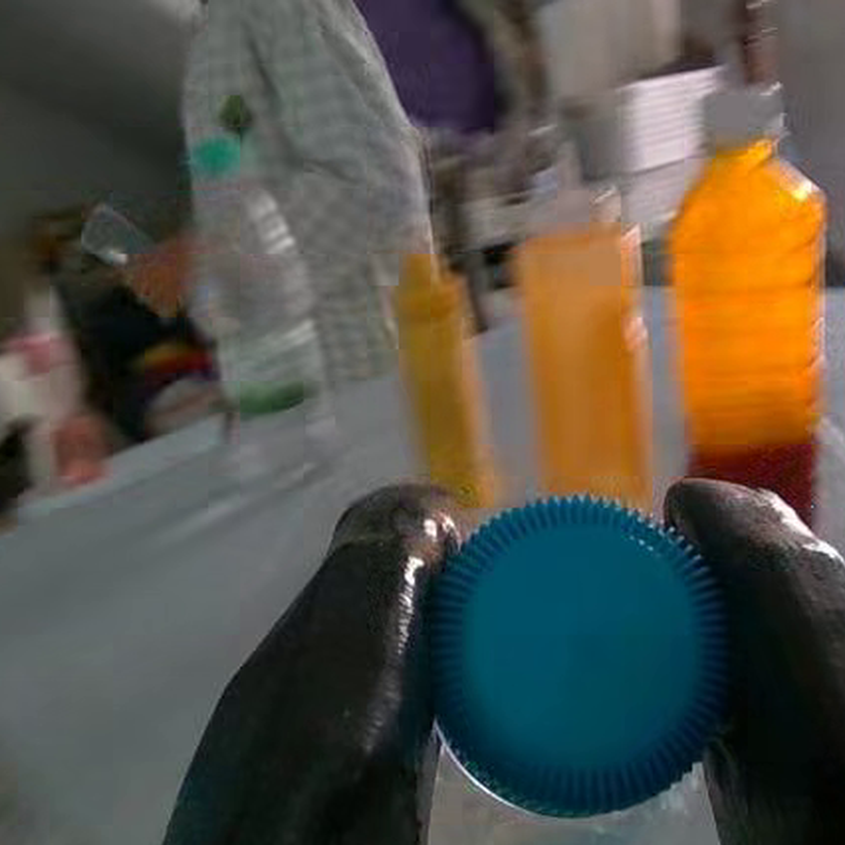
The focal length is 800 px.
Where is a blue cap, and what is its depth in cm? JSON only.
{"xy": [580, 655], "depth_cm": 7.4}
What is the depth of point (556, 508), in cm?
7.9
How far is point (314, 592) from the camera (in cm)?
7.2
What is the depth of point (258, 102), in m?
0.968
